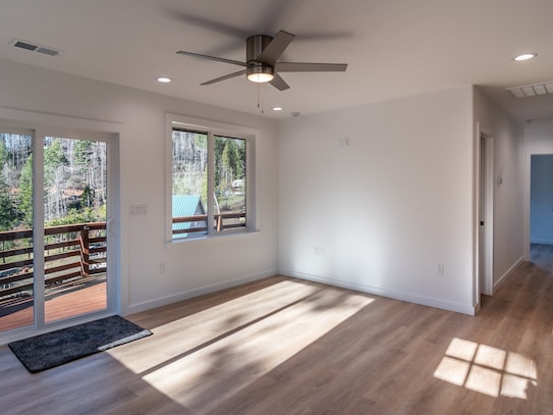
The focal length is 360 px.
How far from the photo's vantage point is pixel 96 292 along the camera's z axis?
3.83 metres

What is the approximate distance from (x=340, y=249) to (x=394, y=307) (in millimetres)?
1126

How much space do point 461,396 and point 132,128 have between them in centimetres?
382

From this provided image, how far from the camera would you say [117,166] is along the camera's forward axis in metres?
3.83

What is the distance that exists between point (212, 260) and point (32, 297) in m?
2.08

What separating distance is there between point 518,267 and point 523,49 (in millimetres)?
4649

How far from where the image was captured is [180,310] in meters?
4.10

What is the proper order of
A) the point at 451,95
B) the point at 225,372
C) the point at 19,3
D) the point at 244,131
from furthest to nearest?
the point at 244,131
the point at 451,95
the point at 225,372
the point at 19,3

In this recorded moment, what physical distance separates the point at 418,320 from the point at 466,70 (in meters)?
2.53

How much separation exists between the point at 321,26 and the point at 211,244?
3.14m

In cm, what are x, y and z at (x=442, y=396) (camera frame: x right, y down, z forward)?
(112, 127, 249)

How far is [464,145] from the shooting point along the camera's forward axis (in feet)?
13.3

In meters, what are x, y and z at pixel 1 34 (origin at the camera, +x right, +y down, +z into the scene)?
(-1.97, -1.24, 2.49)

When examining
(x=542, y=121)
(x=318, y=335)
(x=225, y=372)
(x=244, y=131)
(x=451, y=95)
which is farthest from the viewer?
(x=542, y=121)

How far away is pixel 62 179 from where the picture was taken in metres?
3.52

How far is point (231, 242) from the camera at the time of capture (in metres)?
5.09

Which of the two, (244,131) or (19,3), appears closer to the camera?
(19,3)

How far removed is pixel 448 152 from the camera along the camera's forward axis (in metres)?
4.15

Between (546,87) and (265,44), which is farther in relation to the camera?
(546,87)

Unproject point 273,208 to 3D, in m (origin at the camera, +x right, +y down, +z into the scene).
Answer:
(-0.06, 0.02, 5.78)

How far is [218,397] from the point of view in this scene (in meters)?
2.43

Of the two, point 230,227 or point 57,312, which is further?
point 230,227

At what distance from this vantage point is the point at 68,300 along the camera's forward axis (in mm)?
3625
